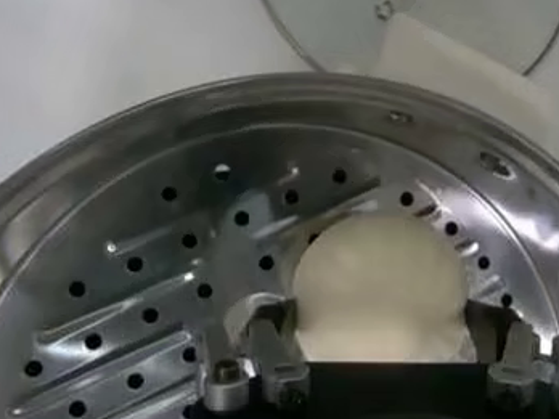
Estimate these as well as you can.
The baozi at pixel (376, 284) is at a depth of 0.226 m.
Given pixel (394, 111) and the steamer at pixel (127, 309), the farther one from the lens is the steamer at pixel (127, 309).
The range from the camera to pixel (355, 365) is 0.162 m.
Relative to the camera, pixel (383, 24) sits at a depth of 0.391 m.
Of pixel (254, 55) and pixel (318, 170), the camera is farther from pixel (254, 55).
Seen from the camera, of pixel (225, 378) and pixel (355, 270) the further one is pixel (355, 270).
